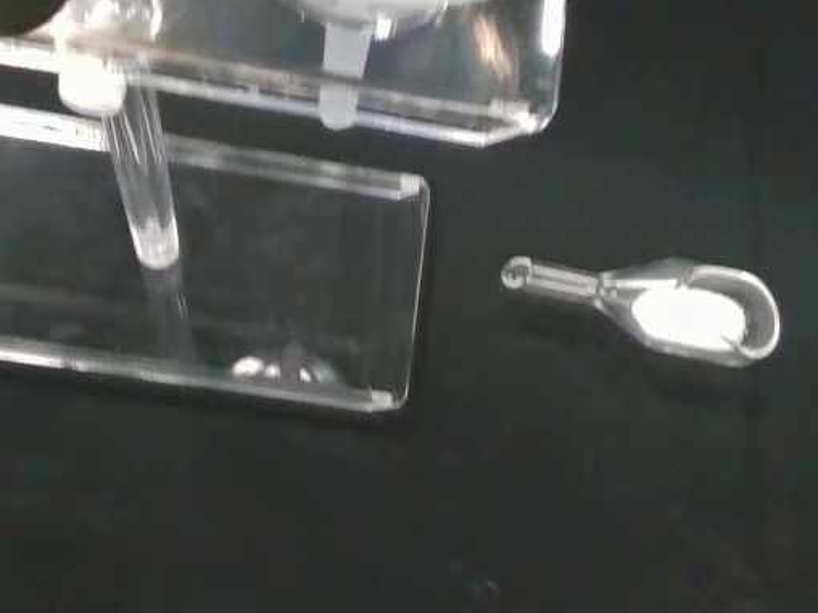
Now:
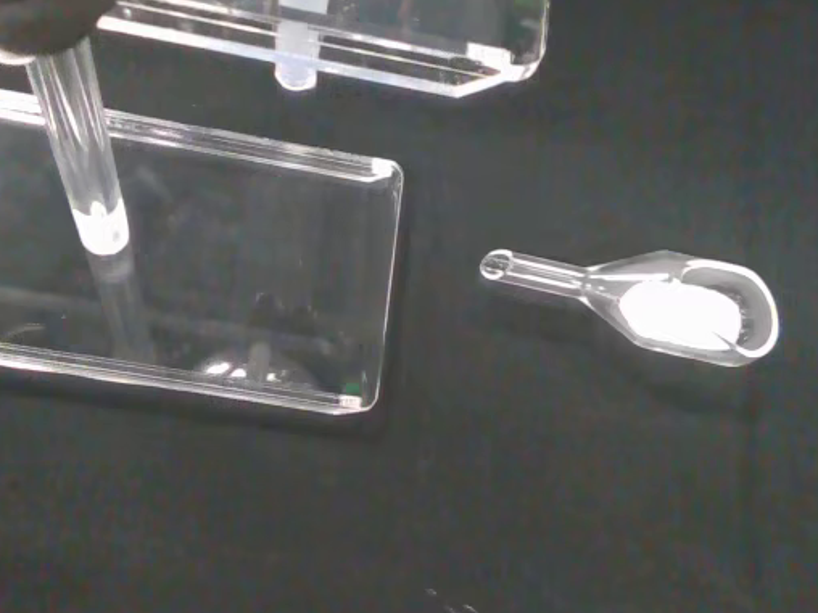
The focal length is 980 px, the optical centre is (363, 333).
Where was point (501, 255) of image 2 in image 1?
[521, 264]
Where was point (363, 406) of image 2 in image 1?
[393, 403]
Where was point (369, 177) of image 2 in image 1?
[398, 194]
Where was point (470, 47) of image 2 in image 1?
[493, 100]
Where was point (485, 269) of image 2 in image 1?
[506, 276]
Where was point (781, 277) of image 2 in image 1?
[783, 279]
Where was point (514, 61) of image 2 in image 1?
[531, 112]
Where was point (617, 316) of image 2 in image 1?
[630, 319]
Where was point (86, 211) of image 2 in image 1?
[141, 227]
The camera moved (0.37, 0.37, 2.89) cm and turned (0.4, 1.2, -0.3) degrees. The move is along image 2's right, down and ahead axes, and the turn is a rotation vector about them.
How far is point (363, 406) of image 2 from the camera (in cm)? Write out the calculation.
Match in image 1: (393, 403)
Lens distortion: small
With the camera's turn undone = (393, 403) rotated by (-0.4, -1.2, 0.3) degrees = (372, 410)
Disparity in x = 372 - 363 = 9 px, too small to triangulate
Depth ≈ 33.3 cm
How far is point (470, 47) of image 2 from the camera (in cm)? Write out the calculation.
Match in image 1: (493, 100)
Lens distortion: small
With the camera's turn undone = (493, 100) rotated by (-0.4, -1.2, 0.3) degrees = (473, 108)
Disparity in y = 108 - 47 = 61 px
Pixels from centre = 108 - 333 = -225 px
Depth = (focal length * move down - pixels from centre * move ahead) / disparity = (980 * 0.37 - (-225) * 2.89) / 61 = (362.6 - (-650.25)) / 61 = 1012.85 / 61 = 16.6 cm
